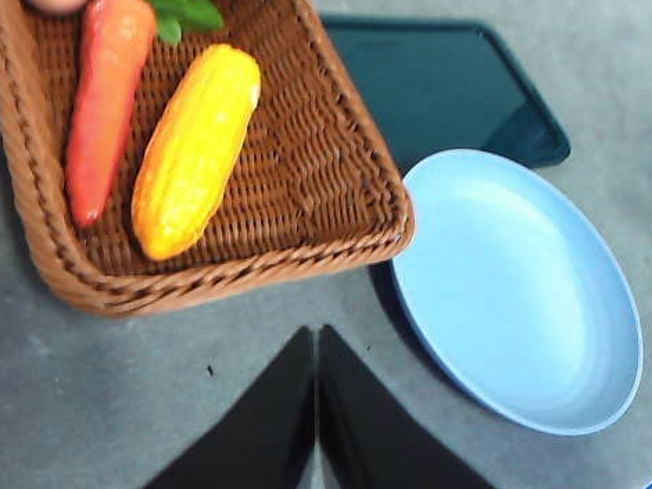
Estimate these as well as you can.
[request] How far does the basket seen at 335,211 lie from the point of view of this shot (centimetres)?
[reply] around 37.0 cm
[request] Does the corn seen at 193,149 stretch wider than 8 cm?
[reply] no
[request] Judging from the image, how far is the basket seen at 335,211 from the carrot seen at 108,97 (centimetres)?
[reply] around 14.0 cm
